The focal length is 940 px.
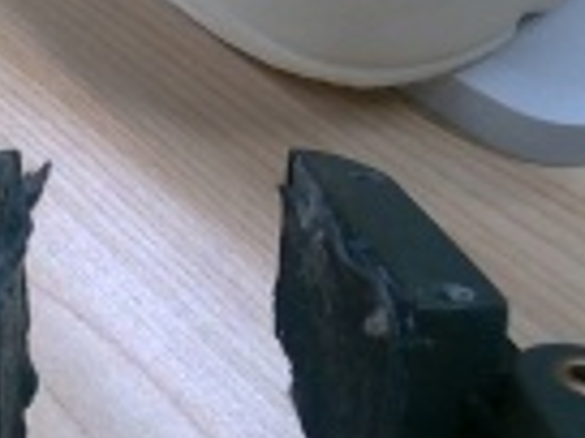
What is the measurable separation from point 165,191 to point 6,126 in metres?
0.038

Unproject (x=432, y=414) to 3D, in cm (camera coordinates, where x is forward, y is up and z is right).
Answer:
(8.1, -1.6, 1.1)

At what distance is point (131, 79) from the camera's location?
0.659 feet

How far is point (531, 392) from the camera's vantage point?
74mm

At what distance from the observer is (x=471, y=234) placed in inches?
7.31

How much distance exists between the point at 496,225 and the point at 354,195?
0.319 feet

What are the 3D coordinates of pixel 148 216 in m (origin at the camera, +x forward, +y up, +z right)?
(0.183, 0.000, -0.028)

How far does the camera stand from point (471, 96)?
19.1cm

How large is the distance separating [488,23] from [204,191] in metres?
0.060

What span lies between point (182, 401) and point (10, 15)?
10.3 centimetres

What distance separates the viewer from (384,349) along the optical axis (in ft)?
0.265

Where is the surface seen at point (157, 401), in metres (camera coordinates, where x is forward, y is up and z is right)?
(0.163, -0.032, -0.024)

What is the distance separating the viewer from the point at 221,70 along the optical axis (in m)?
0.204

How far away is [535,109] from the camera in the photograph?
7.37 inches

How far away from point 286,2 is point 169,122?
0.044 meters

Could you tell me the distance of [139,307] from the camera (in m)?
0.172

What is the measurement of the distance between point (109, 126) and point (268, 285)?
49mm

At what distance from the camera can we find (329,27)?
16.7 cm
